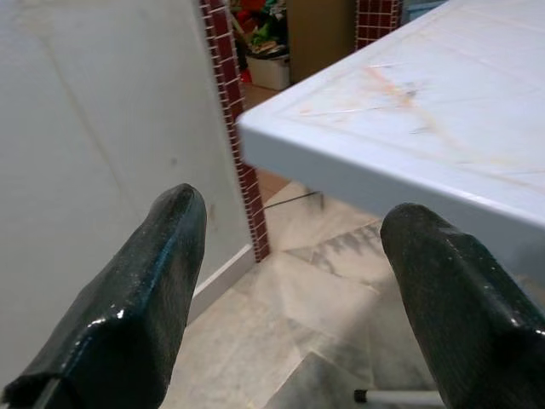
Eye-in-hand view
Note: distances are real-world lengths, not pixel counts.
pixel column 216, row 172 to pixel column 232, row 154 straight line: 6.0 cm.
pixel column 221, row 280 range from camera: 100.6 cm.
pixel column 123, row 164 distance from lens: 68.0 cm.
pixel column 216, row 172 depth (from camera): 87.3 cm.
